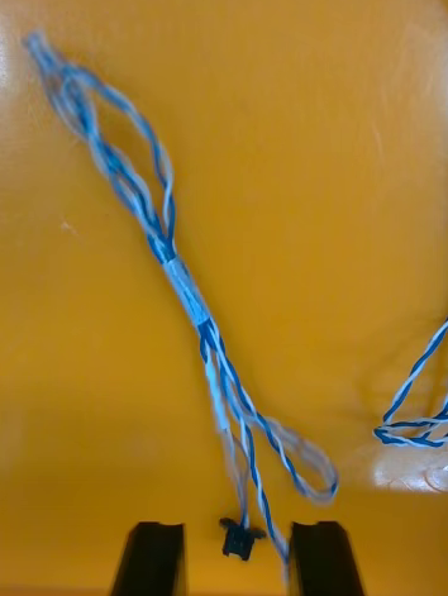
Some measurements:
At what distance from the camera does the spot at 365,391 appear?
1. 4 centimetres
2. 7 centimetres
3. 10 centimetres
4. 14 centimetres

4

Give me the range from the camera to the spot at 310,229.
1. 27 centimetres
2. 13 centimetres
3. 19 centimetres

2

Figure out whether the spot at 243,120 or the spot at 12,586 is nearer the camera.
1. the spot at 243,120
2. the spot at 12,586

1

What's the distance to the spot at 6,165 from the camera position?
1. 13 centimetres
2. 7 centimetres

1

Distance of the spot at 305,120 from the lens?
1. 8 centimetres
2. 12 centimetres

2

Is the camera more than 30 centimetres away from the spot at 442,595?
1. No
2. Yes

1

